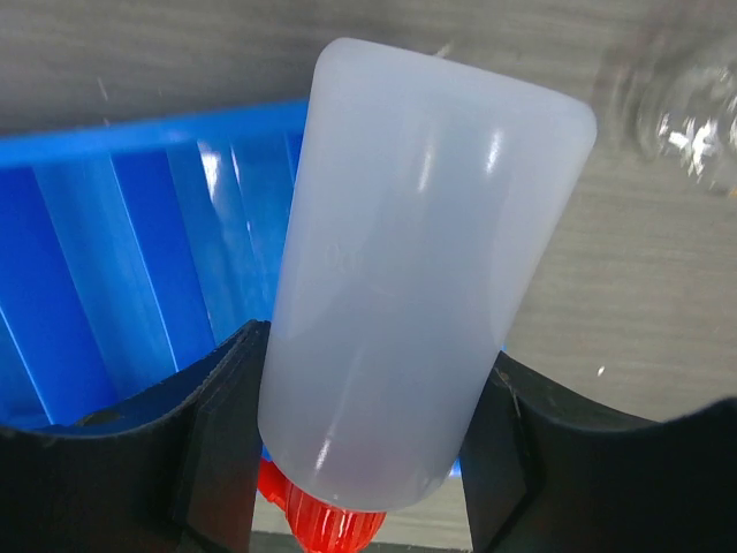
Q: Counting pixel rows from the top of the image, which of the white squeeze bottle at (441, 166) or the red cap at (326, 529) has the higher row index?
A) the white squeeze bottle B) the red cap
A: B
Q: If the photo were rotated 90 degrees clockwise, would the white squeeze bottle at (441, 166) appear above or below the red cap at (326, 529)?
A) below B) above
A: A
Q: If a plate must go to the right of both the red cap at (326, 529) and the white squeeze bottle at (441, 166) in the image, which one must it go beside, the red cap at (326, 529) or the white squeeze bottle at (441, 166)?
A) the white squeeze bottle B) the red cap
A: A
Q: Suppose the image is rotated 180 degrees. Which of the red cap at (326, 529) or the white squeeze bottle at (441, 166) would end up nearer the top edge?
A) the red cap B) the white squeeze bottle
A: A
